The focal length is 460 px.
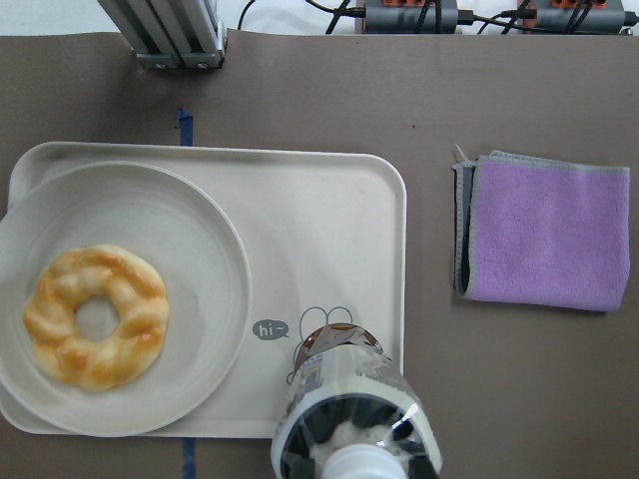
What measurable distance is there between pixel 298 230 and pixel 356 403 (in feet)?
0.656

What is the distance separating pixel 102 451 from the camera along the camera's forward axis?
0.362 meters

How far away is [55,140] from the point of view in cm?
37.5

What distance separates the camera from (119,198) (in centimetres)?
36.1

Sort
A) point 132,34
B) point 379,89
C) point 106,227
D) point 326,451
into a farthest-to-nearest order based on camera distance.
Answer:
point 379,89 > point 106,227 > point 132,34 > point 326,451

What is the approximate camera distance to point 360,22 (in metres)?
0.463

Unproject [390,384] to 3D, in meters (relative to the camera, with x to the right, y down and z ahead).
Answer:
(0.032, 0.066, 0.207)

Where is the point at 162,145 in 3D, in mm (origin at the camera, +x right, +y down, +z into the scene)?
(-129, -76, 377)

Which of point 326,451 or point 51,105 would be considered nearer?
point 326,451

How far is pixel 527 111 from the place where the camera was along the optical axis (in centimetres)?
39.5

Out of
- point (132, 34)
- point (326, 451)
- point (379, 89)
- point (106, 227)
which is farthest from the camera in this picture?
point (379, 89)

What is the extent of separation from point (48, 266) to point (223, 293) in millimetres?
136

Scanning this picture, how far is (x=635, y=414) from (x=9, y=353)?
496mm

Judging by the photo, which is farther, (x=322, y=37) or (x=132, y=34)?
(x=322, y=37)

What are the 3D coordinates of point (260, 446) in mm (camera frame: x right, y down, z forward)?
(-48, 166, 367)

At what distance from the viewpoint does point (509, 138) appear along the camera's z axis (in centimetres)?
39.2

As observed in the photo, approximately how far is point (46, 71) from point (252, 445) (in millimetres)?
349

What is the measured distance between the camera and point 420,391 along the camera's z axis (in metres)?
0.375

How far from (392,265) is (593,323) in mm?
176

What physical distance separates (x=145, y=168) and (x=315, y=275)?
0.512 ft

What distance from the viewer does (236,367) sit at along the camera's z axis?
36.8 centimetres

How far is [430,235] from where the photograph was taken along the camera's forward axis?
1.259ft
